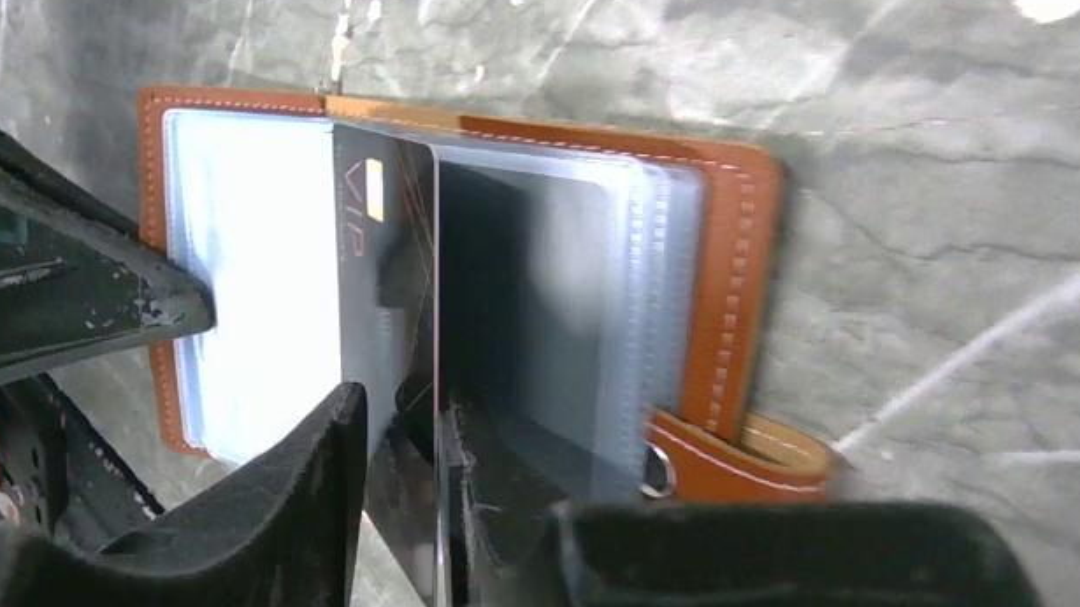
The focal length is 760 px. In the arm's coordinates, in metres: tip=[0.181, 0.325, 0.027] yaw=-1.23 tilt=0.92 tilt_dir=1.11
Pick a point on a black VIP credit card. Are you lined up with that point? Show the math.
Black VIP credit card: pixel (390, 269)
Where the gripper would land if it went straight down: (402, 404)
Error right in the image ≈ 0.001 m
Error up in the image ≈ 0.027 m
Image right, in the arm's axes = (cos(yaw), sin(yaw)) = (cos(-1.23), sin(-1.23)) = (0.334, -0.942)
Image up, in the arm's axes = (-sin(yaw), cos(yaw)) = (0.942, 0.334)
Move = error right × image right + error up × image up = 0.001 × (0.334, -0.942) + 0.027 × (0.942, 0.334) = (0.026, 0.008) m
Target = tip + move = (0.181, 0.325) + (0.026, 0.008) = (0.207, 0.333) m
Distance to move = √(0.026² + 0.008²) = 0.027 m
Lined up (within 0.02 m)? 0.027 ≥ 0.02, so no
